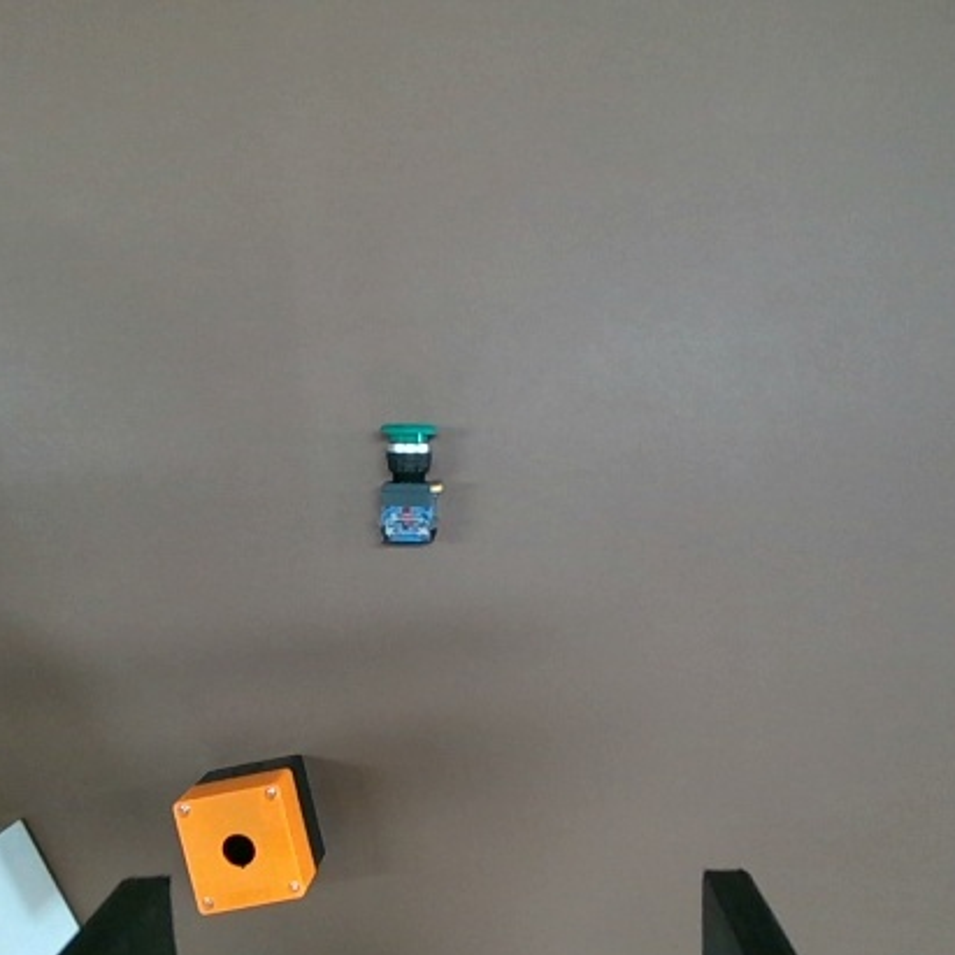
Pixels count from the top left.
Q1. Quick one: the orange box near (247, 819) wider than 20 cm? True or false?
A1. False

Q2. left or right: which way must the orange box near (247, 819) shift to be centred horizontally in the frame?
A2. right

